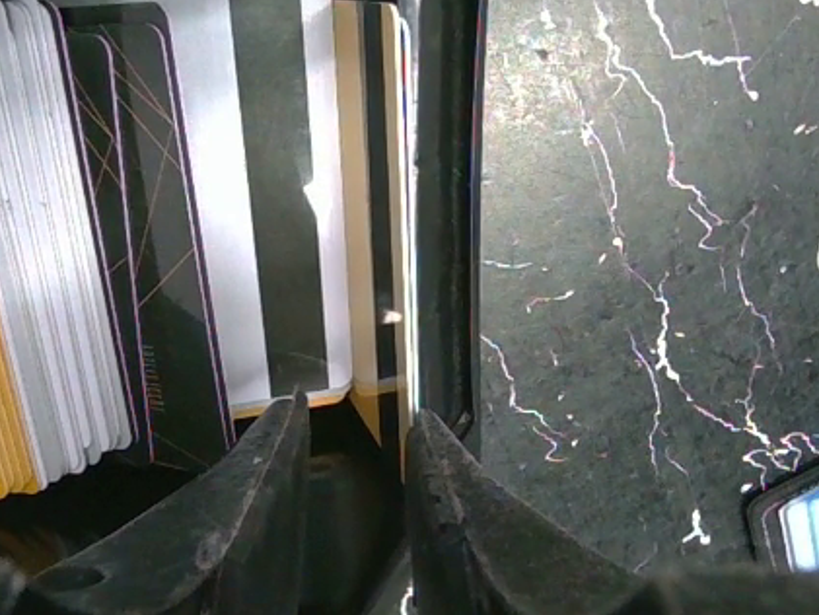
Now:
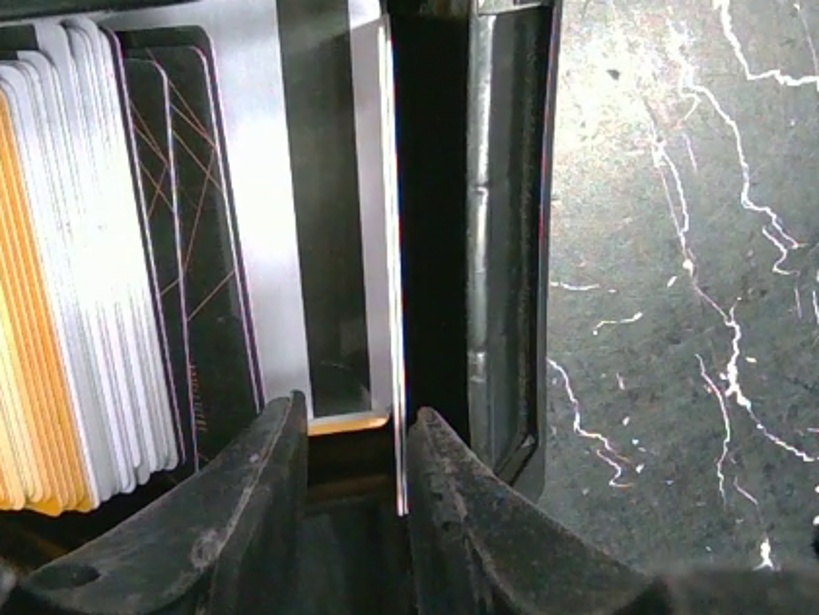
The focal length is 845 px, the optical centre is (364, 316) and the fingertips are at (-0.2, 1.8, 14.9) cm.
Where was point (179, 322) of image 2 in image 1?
[130, 302]
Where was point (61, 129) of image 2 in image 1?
[0, 104]
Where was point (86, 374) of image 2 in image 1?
[32, 357]
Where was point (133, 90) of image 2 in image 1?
[77, 65]
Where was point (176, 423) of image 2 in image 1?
[128, 403]
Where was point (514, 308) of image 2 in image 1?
[447, 286]
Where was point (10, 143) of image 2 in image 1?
out of view
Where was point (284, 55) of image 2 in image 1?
[236, 31]
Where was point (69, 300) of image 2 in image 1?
[12, 280]
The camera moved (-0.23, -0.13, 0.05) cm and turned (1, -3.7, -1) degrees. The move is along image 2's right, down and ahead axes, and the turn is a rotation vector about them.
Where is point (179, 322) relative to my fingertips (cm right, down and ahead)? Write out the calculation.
Match in image 1: (130, 302)
Lens distortion: too large to triangulate
Estimated depth: about 15.0 cm
Right of the camera = (x - centre x) * depth / focal length = (179 - 364) * 15.0 / 845 = -3.3 cm
Down from the camera = (y - centre y) * depth / focal length = (322 - 316) * 15.0 / 845 = 0.1 cm
Offset = (right, down, depth) - fingertips = (-3.3, 0.1, 15.0) - (-0.2, 1.8, 14.9) = (-3.1, -1.7, 0.1) cm
Between the fingers? maybe
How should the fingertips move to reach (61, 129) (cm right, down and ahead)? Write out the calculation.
Match in image 1: (0, 104)
Lens distortion: too large to triangulate
Estimated depth: about 13.5 cm
Right of the camera = (x - centre x) * depth / focal length = (61 - 364) * 13.5 / 845 = -4.8 cm
Down from the camera = (y - centre y) * depth / focal length = (129 - 316) * 13.5 / 845 = -3.0 cm
Offset = (right, down, depth) - fingertips = (-4.8, -3.0, 13.5) - (-0.2, 1.8, 14.9) = (-4.6, -4.8, -1.4) cm
Between the fingers? no
